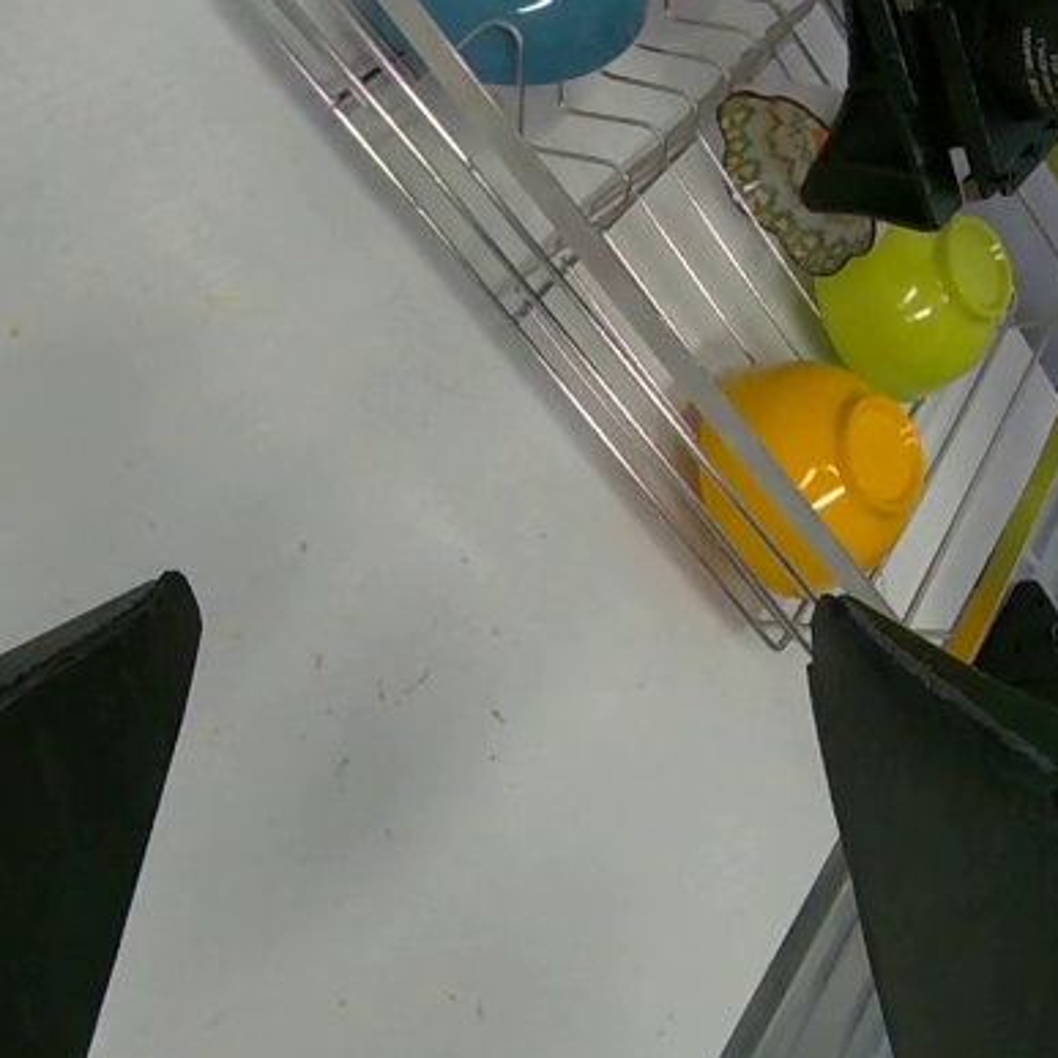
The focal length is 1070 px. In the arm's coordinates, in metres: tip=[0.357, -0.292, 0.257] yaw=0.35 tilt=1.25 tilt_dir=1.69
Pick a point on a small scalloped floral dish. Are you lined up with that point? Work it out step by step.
Small scalloped floral dish: at (772, 157)
Where the gripper would land if lowered straight down: (104, 716)
Error right in the image ≈ 0.247 m
Error up in the image ≈ 0.263 m
Image right, in the arm's axes = (cos(yaw), sin(yaw)) = (cos(0.35), sin(0.35)) = (0.939, 0.343)
Image up, in the arm's axes = (-sin(yaw), cos(yaw)) = (-0.343, 0.939)
Move = error right * image right + error up * image up = 0.247 * (0.939, 0.343) + 0.263 * (-0.343, 0.939) = (0.142, 0.332) m
New position = tip + move = (0.357, -0.292) + (0.142, 0.332) = (0.499, 0.040) m
Length of the move = sqrt(0.142^2 + 0.332^2) = 0.361 m
Lined up (within 0.02 m)? 0.361 >= 0.02, so no
